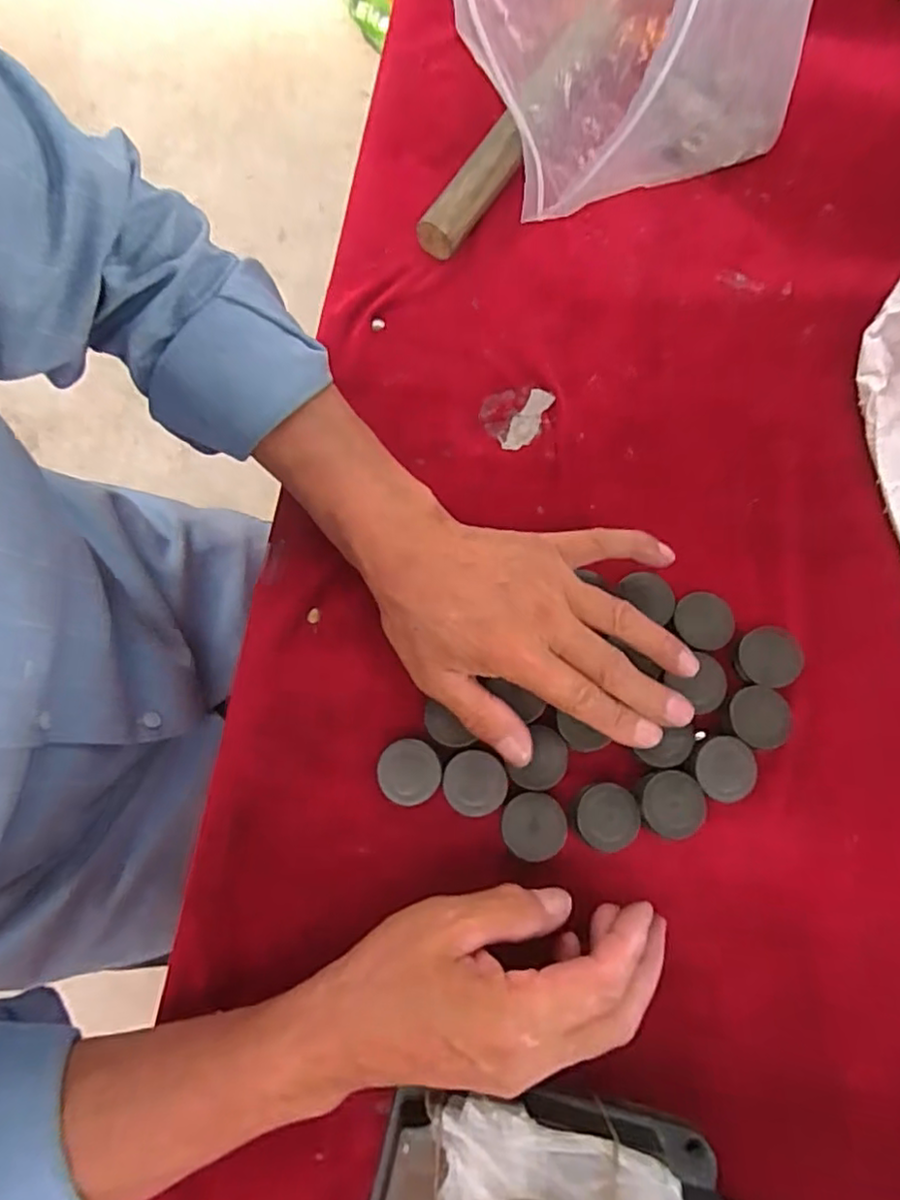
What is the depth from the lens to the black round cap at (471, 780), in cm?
33.3
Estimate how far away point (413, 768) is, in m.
0.331
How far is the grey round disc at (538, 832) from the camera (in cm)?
33.3
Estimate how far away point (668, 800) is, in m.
0.325
